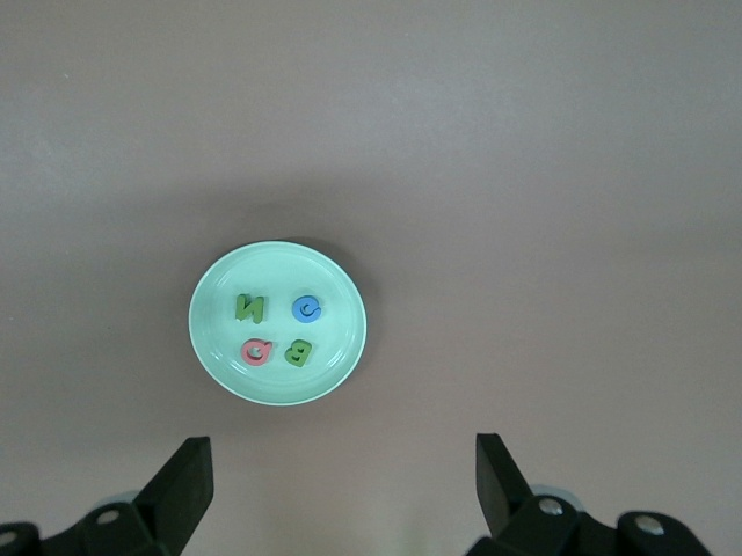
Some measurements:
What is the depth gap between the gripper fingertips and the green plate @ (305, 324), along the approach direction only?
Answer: Still 364 mm.
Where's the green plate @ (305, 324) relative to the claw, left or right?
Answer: Left, that's it.
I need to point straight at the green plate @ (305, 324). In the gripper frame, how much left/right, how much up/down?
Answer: Move 66 mm to the left and 36 mm down.
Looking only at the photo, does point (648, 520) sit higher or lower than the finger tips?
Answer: Point (648, 520) is lower in the photo.
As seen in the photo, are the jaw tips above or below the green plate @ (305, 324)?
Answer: In the photo, the jaw tips are below the green plate @ (305, 324).
